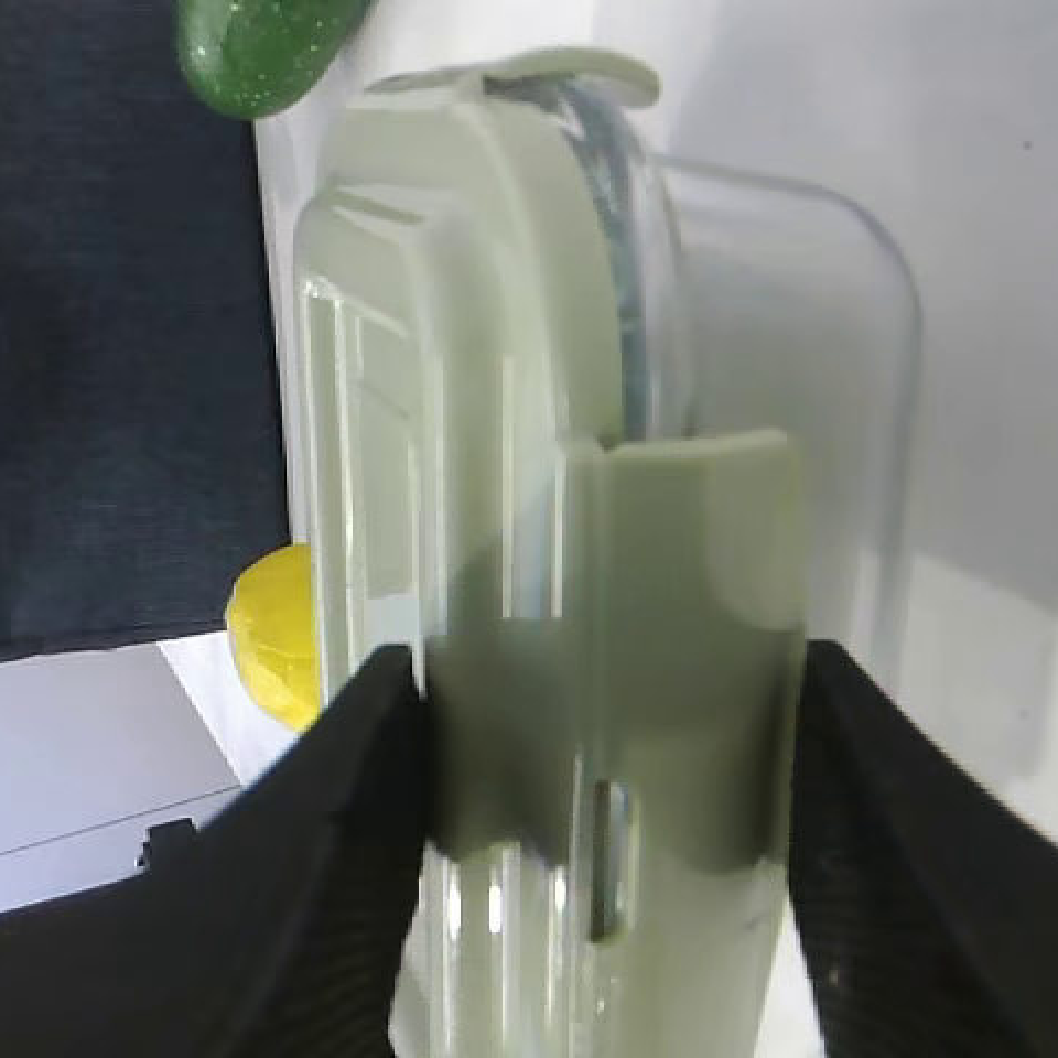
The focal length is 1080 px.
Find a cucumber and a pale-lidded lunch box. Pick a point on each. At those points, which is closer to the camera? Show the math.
Cucumber: at (250, 54), depth ≈ 27.0 cm
Pale-lidded lunch box: at (607, 373), depth ≈ 9.3 cm
Depths: 9.3 < 27.0
Closer to the camera: pale-lidded lunch box
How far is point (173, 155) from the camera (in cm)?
36.7
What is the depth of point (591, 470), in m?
0.09
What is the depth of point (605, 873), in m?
0.10
